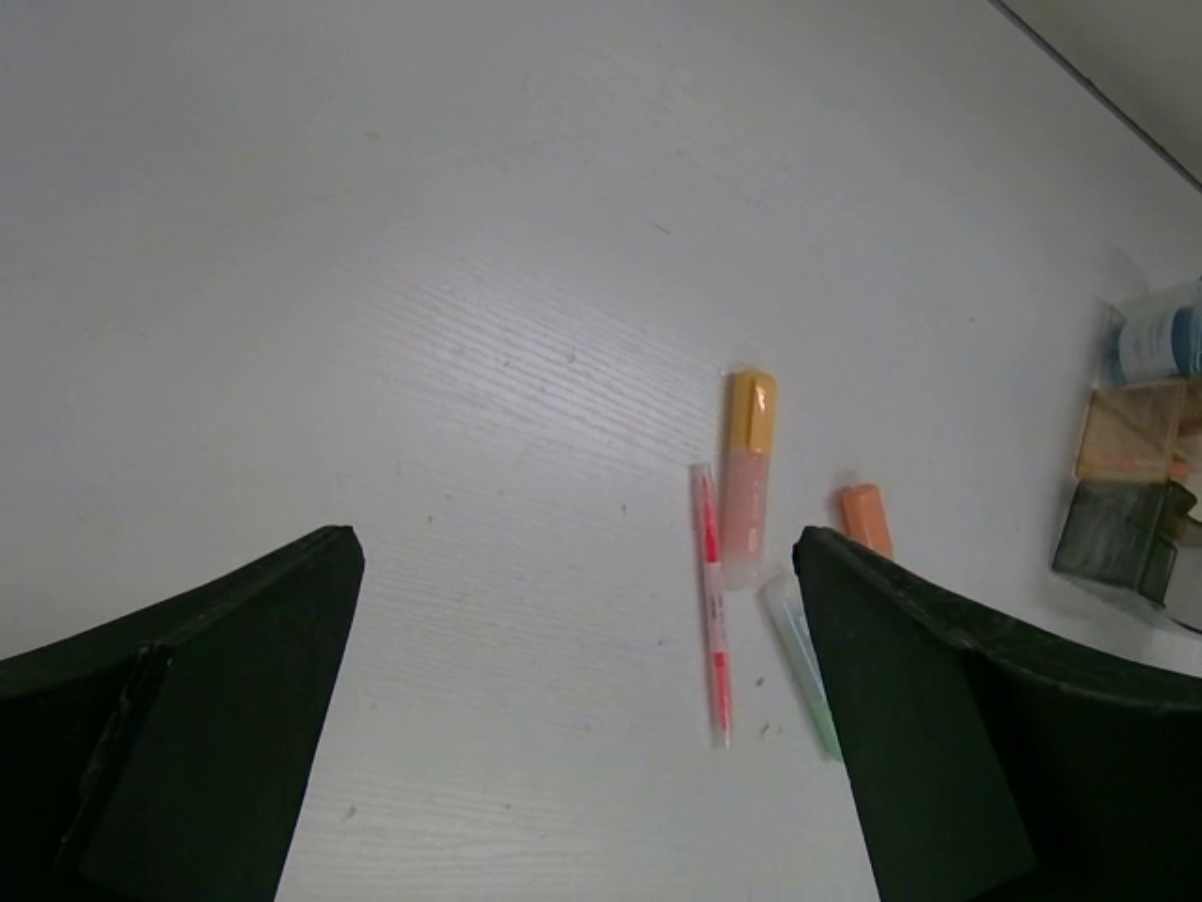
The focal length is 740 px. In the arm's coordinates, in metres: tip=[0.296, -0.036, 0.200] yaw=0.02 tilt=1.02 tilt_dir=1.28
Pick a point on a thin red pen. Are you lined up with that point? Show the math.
Thin red pen: at (699, 474)
Where the gripper would land if lowered straight down: (397, 523)
Offset right in the picture ≈ 0.157 m
Offset up in the picture ≈ 0.024 m
Picture right, in the arm's axes = (cos(yaw), sin(yaw)) = (cos(0.02), sin(0.02)) = (1.000, 0.020)
Picture up, in the arm's axes = (-sin(yaw), cos(yaw)) = (-0.020, 1.000)
Move = offset right × picture right + offset up × picture up = 0.157 × (1.000, 0.020) + 0.024 × (-0.020, 1.000) = (0.157, 0.027) m
Goal = tip + move = (0.296, -0.036) + (0.157, 0.027) = (0.453, -0.009) m
Distance to move = √(0.157² + 0.027²) = 0.159 m
Lined up (within 0.02 m)? 0.159 ≥ 0.02, so no
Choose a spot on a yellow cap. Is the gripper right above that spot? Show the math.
Yellow cap: at (754, 389)
Where the gripper would land if lowered straight down: (397, 523)
Offset right in the picture ≈ 0.182 m
Offset up in the picture ≈ 0.069 m
Picture right, in the arm's axes = (cos(yaw), sin(yaw)) = (cos(0.02), sin(0.02)) = (1.000, 0.020)
Picture up, in the arm's axes = (-sin(yaw), cos(yaw)) = (-0.020, 1.000)
Move = offset right × picture right + offset up × picture up = 0.182 × (1.000, 0.020) + 0.069 × (-0.020, 1.000) = (0.181, 0.073) m
Goal = tip + move = (0.296, -0.036) + (0.181, 0.073) = (0.477, 0.037) m
Distance to move = √(0.181² + 0.073²) = 0.195 m
Lined up (within 0.02 m)? 0.195 ≥ 0.02, so no
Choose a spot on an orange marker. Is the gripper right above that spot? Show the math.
Orange marker: at (866, 525)
Where the gripper would land if lowered straight down: (397, 523)
Offset right in the picture ≈ 0.263 m
Offset up in the picture ≈ -0.004 m
Picture right, in the arm's axes = (cos(yaw), sin(yaw)) = (cos(0.02), sin(0.02)) = (1.000, 0.020)
Picture up, in the arm's axes = (-sin(yaw), cos(yaw)) = (-0.020, 1.000)
Move = offset right × picture right + offset up × picture up = 0.263 × (1.000, 0.020) + (-0.004) × (-0.020, 1.000) = (0.263, 0.001) m
Goal = tip + move = (0.296, -0.036) + (0.263, 0.001) = (0.559, -0.035) m
Distance to move = √(0.263² + 0.001²) = 0.263 m
Lined up (within 0.02 m)? 0.263 ≥ 0.02, so no
